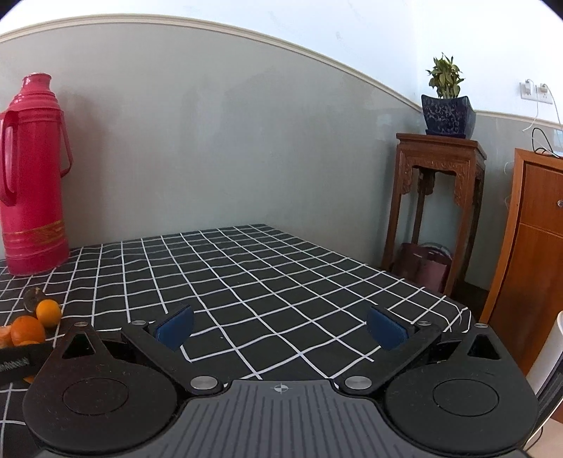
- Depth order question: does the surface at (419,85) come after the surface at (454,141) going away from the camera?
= yes
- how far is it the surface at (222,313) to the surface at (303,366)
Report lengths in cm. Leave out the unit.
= 11.7
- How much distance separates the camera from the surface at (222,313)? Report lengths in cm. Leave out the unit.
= 28.4
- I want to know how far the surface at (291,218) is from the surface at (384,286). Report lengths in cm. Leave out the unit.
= 44.8
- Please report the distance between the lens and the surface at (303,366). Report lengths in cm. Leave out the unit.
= 20.7
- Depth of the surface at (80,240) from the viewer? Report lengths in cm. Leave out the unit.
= 45.2
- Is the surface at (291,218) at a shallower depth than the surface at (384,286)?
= no
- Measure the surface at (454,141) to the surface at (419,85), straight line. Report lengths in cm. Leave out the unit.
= 66.3
